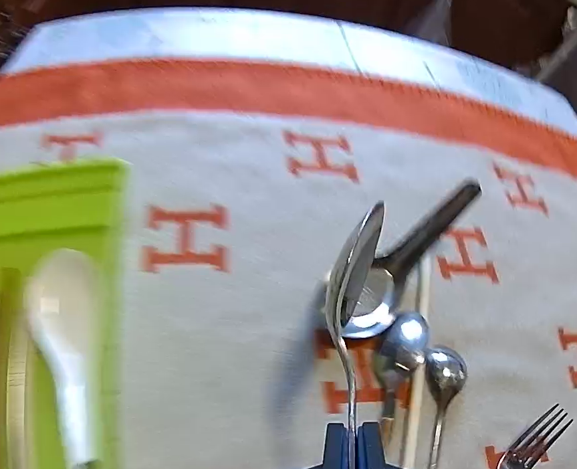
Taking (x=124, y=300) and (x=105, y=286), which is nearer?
(x=105, y=286)

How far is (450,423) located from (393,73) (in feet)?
1.05

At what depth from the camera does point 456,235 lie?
263 millimetres

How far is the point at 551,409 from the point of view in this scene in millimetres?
199

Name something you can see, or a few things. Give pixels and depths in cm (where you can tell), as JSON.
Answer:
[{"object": "spoon", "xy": [356, 280]}, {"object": "green tray", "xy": [91, 201], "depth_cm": 20.6}]

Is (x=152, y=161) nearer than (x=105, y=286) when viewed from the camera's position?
No

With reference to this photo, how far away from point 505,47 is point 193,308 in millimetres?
1058

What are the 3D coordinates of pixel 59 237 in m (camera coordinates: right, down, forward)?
(-0.132, -0.005, 0.212)

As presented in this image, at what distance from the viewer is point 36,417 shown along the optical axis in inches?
6.23

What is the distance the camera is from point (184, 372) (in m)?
0.18

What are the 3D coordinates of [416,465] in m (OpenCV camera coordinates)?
(0.063, 0.114, 0.175)

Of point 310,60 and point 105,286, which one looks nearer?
point 105,286

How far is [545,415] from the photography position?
196mm

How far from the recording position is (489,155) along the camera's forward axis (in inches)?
12.78

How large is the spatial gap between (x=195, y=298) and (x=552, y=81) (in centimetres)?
104.9

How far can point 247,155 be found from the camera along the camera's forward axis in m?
0.27

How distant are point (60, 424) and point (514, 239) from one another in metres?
0.31

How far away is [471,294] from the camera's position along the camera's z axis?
0.24 meters
